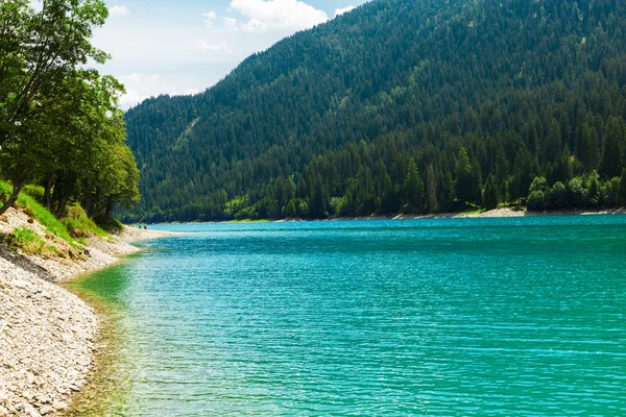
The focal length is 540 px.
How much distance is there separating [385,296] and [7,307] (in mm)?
22046

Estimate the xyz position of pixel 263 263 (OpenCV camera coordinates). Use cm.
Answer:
(-577, 638, 6244)

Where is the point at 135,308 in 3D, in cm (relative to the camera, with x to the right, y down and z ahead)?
(-1064, 596, 3206)

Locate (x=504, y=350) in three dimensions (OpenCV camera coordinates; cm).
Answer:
(763, 567, 2136)

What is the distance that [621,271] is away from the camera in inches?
1682

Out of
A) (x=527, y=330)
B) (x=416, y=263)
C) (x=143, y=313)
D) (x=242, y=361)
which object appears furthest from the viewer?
(x=416, y=263)

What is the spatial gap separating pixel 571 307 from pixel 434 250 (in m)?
40.2

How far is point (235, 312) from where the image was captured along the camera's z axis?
31.1 meters

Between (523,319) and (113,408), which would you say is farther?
(523,319)

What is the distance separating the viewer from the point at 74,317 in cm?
2569

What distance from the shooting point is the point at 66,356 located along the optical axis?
65.3 ft

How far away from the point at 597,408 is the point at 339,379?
25.6ft

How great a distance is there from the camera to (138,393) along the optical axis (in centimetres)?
1692

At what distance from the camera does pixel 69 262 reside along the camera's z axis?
47812 mm

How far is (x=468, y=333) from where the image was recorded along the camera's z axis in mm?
24500

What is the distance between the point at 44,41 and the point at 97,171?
38397mm

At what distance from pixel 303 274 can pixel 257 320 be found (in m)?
20.6

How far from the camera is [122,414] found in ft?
50.0

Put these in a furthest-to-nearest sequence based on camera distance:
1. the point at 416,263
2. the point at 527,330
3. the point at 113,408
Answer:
1. the point at 416,263
2. the point at 527,330
3. the point at 113,408

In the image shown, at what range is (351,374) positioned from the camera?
18.8 meters

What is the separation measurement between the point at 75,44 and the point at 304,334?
2598cm

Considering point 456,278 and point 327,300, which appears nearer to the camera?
point 327,300

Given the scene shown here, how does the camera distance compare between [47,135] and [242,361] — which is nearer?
[242,361]
